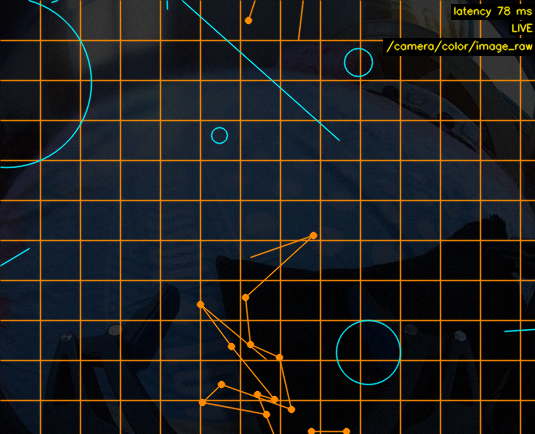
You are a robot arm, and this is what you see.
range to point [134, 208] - 8 in.
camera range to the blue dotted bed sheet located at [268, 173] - 9 in.
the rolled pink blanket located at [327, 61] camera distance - 31 in.
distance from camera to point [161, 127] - 13 in.
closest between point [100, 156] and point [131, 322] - Point [131, 322].
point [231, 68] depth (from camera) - 62 in.
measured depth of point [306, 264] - 6 in.
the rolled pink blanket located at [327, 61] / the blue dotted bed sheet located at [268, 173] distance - 42 in.
